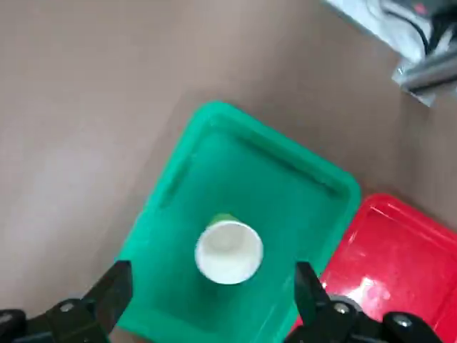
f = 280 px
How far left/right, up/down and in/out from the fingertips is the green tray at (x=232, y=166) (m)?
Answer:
0.008m to the right, 0.032m up and 0.257m forward.
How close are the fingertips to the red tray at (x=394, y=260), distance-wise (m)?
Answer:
I'd put it at 0.398m.
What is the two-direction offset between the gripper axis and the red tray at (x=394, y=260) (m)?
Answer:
It's 0.265m to the right and 0.119m down.
